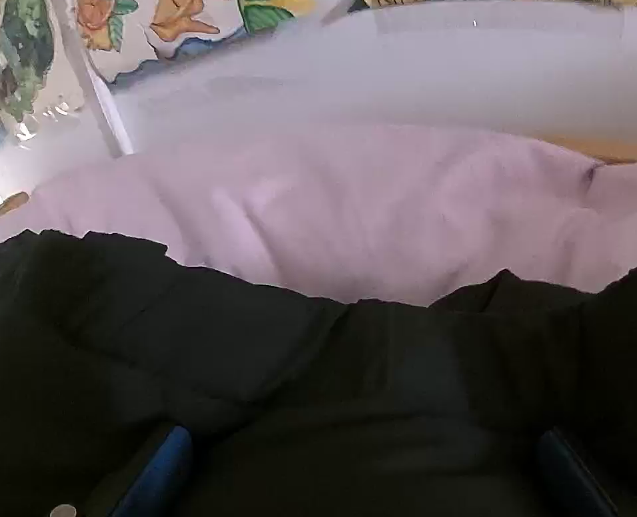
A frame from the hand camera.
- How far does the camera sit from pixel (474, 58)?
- Close to 0.244 m.
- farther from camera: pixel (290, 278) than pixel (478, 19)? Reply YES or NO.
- NO
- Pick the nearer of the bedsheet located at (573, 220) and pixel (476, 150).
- Pretty sure it's the bedsheet located at (573, 220).
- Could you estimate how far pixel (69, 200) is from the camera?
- The depth is 0.303 m.
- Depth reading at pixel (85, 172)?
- About 0.346 m from the camera.
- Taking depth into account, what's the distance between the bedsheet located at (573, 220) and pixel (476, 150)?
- It comes to 0.072 m.
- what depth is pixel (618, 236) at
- The depth is 0.146 m.
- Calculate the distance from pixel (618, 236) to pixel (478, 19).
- It's about 0.173 m.
